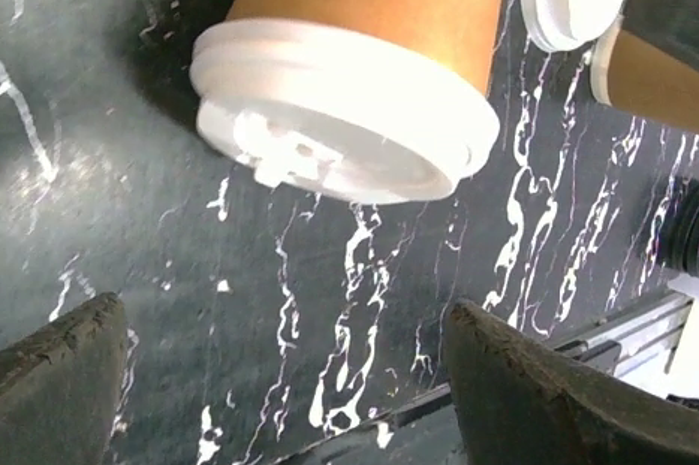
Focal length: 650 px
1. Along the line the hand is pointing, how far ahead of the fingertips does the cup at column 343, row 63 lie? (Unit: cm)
Roughly 4.5cm
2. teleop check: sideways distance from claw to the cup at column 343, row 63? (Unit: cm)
Right by 1.4cm
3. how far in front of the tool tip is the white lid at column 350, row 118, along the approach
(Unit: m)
Roughly 0.037m
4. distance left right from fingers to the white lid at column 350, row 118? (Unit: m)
Right by 0.016m
